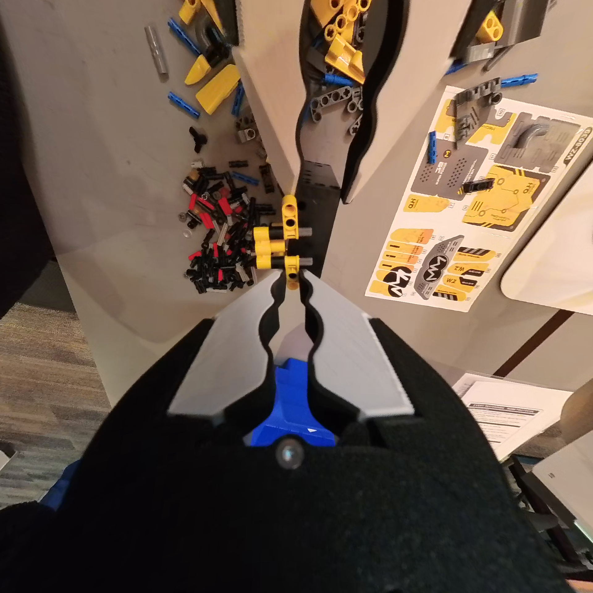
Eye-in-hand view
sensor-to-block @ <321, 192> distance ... 13.3 cm
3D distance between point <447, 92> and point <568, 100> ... 9.1 cm
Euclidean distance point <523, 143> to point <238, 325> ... 26.6 cm
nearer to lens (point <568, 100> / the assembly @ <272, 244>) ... the assembly @ <272, 244>
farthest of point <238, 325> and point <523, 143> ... point <523, 143>
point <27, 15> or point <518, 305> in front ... point <27, 15>
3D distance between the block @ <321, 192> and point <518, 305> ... 30.4 cm
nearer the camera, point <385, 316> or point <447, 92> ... point <447, 92>
